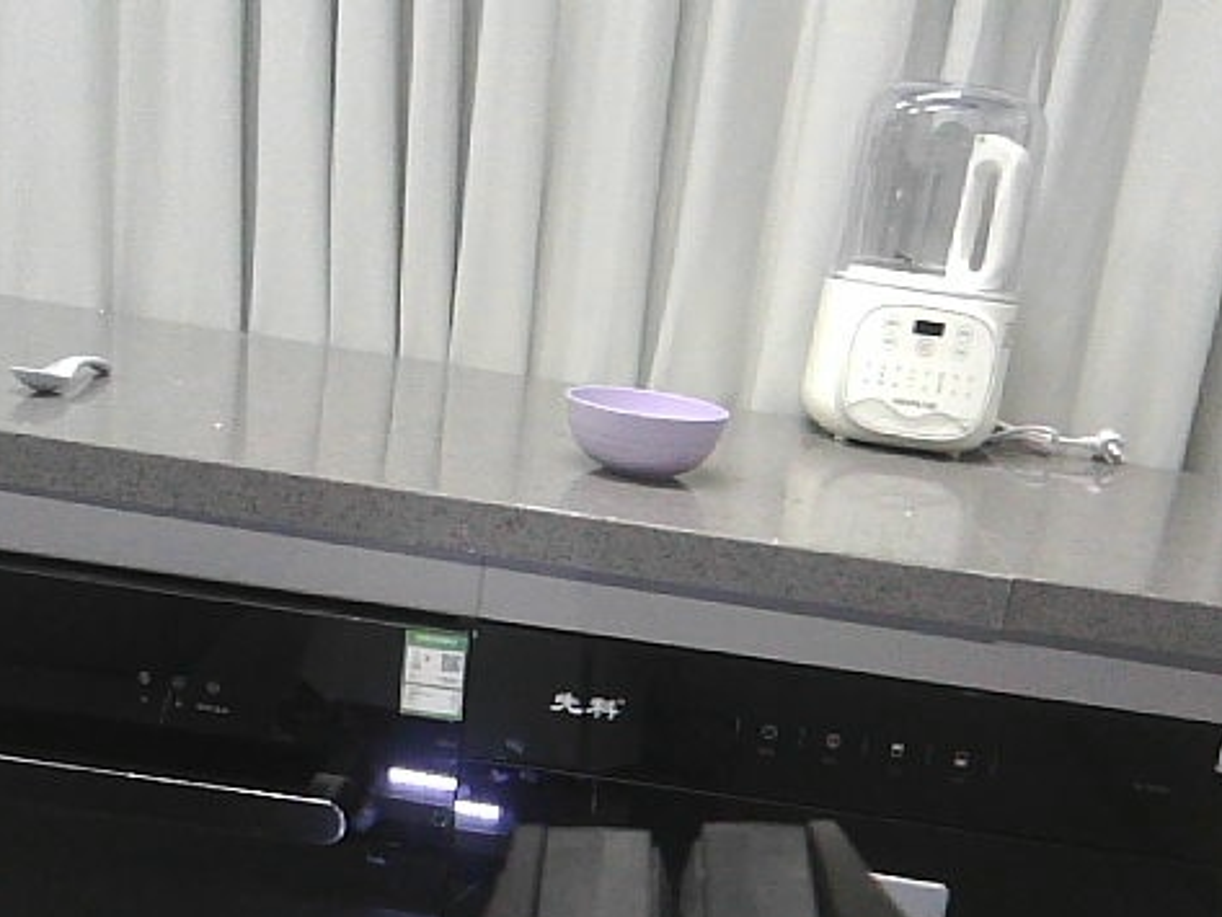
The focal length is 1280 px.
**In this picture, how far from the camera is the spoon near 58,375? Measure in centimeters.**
101.1 cm or so.

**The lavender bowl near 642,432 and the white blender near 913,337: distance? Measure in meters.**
0.424 m

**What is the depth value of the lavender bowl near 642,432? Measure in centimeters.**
Approximately 98.0 cm.

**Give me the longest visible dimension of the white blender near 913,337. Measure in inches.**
Best guess, 14.3 in.

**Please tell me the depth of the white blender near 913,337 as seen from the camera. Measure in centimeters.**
The white blender near 913,337 sits about 128.4 cm away.

